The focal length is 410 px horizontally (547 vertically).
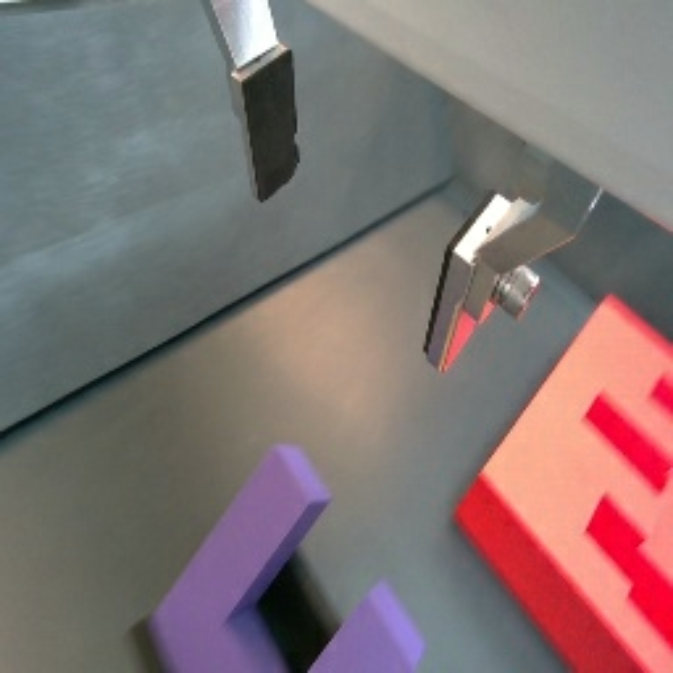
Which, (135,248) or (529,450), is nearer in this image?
(529,450)

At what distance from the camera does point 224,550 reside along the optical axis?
0.208 meters

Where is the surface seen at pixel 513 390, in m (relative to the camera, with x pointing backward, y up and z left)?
(-0.384, -0.038, -0.174)

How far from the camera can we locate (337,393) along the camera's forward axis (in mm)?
349

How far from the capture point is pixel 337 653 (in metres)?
0.180

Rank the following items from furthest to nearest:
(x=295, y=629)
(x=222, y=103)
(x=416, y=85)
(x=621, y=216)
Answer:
1. (x=416, y=85)
2. (x=621, y=216)
3. (x=222, y=103)
4. (x=295, y=629)

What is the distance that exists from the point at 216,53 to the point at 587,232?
16.29 inches

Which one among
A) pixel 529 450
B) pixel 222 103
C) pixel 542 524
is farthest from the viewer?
pixel 222 103

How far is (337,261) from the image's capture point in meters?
0.434

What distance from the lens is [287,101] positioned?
158 millimetres

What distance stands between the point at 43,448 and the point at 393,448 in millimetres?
255

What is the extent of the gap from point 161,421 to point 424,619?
214 millimetres

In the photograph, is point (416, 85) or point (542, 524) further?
point (416, 85)

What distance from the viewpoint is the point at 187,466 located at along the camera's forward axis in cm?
29.4

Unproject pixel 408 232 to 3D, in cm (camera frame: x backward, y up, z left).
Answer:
(-48.0, 9.1, -9.3)

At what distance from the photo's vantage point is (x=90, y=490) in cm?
27.4

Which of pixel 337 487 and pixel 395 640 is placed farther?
pixel 337 487

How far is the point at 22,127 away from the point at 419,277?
0.356m

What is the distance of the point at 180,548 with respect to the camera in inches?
10.46

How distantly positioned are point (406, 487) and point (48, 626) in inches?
9.35

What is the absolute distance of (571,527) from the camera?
10.26 inches

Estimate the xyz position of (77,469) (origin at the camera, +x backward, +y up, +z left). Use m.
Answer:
(-0.279, -0.069, 0.173)

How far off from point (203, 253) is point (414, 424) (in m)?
0.212
